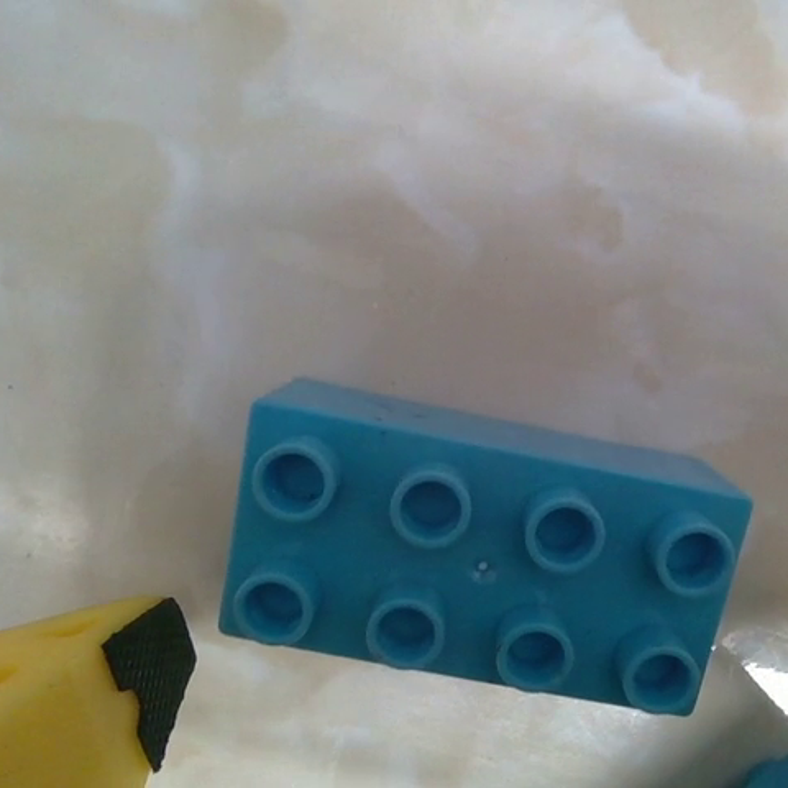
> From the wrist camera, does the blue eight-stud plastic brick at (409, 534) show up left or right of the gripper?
Left for the blue eight-stud plastic brick at (409, 534).
